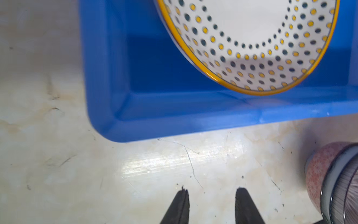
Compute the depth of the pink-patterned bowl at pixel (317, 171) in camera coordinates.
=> 23.1 centimeters.
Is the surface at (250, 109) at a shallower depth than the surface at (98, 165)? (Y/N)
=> Y
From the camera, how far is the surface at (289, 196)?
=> 28.0 centimeters, roughly.
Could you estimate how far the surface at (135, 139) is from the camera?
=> The camera is 11.3 centimeters from the surface at (135, 139).
